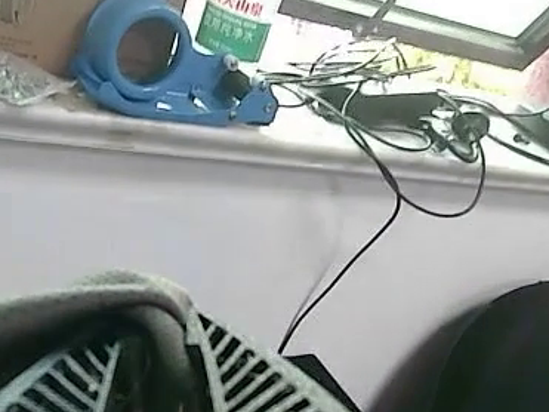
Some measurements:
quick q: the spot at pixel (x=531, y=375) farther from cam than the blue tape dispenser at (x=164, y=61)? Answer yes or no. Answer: yes
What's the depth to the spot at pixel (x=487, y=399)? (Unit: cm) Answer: 72.3 cm
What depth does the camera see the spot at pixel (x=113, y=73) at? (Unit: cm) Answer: 45.1 cm
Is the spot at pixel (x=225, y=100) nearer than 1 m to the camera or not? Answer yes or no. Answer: yes
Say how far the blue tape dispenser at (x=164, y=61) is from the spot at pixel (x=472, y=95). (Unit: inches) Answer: 17.2 in
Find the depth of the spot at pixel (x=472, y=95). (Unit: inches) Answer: 31.5 in
